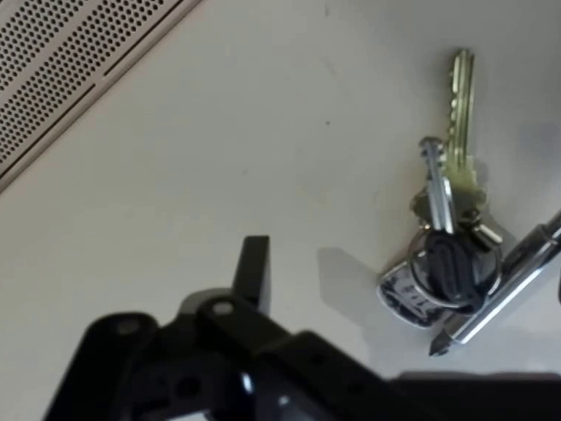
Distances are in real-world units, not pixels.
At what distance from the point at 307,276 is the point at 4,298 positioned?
0.12 m

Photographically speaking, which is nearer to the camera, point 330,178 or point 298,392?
point 298,392

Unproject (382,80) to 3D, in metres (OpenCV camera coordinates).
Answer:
(0.030, -0.038, 0.155)

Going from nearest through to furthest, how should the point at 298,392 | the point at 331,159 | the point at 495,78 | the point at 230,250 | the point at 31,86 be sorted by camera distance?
the point at 298,392, the point at 495,78, the point at 331,159, the point at 230,250, the point at 31,86

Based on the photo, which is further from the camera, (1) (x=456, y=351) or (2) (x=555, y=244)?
(1) (x=456, y=351)

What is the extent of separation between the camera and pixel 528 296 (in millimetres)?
178

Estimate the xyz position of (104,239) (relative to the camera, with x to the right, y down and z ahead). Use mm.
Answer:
(-64, 10, 201)

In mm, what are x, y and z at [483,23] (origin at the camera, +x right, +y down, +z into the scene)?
(56, -51, 142)

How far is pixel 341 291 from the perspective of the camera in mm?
191

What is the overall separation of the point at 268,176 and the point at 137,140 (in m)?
0.04

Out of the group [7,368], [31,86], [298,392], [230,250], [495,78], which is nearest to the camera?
[298,392]

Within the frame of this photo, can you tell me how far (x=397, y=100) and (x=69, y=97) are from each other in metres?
0.26

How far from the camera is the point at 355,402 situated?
8.2 cm

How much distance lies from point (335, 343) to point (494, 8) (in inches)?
5.01

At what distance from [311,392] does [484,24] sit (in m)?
0.11

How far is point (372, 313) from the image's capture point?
0.633 ft

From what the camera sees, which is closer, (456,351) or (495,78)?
(495,78)

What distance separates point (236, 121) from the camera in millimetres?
169

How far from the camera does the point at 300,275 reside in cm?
19.1

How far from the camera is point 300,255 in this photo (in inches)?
7.37

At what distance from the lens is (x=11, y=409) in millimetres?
253

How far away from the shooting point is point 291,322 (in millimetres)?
201
